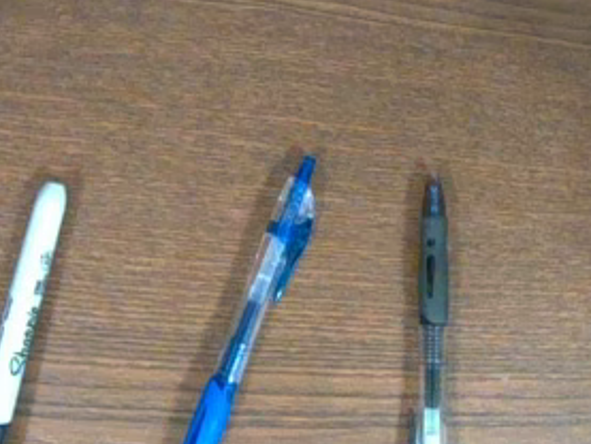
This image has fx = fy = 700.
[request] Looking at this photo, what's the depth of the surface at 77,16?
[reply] 274 mm
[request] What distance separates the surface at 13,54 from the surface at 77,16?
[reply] 29 mm
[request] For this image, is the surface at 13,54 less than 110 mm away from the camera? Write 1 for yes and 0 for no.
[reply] 0
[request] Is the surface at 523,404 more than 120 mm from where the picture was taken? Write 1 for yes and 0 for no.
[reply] 1
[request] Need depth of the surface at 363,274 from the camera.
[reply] 270 mm
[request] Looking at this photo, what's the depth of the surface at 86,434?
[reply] 263 mm
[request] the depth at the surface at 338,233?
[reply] 271 mm
